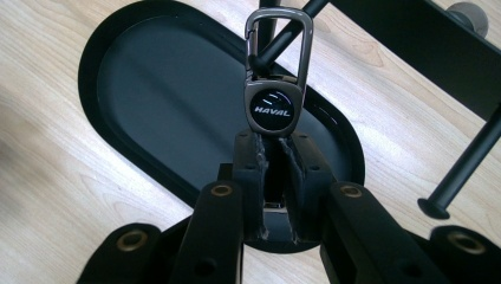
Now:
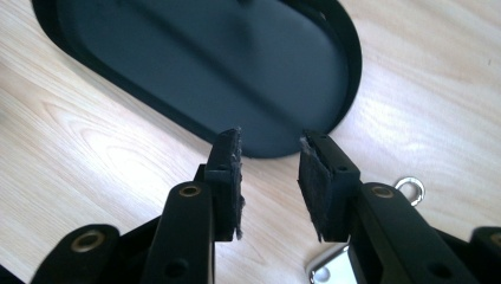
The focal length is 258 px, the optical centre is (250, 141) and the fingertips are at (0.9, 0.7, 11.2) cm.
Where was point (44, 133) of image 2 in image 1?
[80, 202]
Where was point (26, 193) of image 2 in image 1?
[62, 255]
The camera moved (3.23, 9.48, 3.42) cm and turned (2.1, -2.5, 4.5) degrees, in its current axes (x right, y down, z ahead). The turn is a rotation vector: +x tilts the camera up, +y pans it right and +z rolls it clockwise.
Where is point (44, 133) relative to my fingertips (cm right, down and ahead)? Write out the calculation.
In image 1: (80, 202)
Lens distortion: small
With the camera's turn undone = (80, 202) rotated by (-2.1, 2.5, -4.5) degrees = (100, 223)
Parallax in y = 223 - 133 = 90 px
Pixels from centre = 223 - 141 = 82 px
Depth = (focal length · move down - pixels from centre · move ahead) / parallax = (258 · 9.48 - 82 · 3.42) / 90 = (2445.84 - 280.44) / 90 = 2165.4 / 90 = 24.1 cm
Right of the camera ≈ -19.5 cm
Down from the camera ≈ -0.8 cm
Offset = (right, down, depth) - fingertips = (-19.5, -0.8, 24.1) - (0.9, 0.7, 11.2) = (-20.4, -1.5, 12.9) cm
Would the fingertips close on that exact spot? no
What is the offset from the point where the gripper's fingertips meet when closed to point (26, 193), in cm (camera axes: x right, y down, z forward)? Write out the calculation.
In image 1: (62, 255)
Lens distortion: small
With the camera's turn undone = (62, 255) rotated by (-2.1, 2.5, -4.5) degrees = (85, 277)
Parallax in y = 277 - 193 = 84 px
Pixels from centre = 277 - 141 = 136 px
Depth = (focal length · move down - pixels from centre · move ahead) / parallax = (258 · 9.48 - 136 · 3.42) / 84 = (2445.84 - 465.12) / 84 = 1980.72 / 84 = 23.6 cm
Right of the camera ≈ -20.7 cm
Down from the camera ≈ 4.8 cm
Offset = (right, down, depth) - fingertips = (-20.7, 4.8, 23.6) - (0.9, 0.7, 11.2) = (-21.6, 4.1, 12.4) cm
Would the fingertips close on that exact spot? no
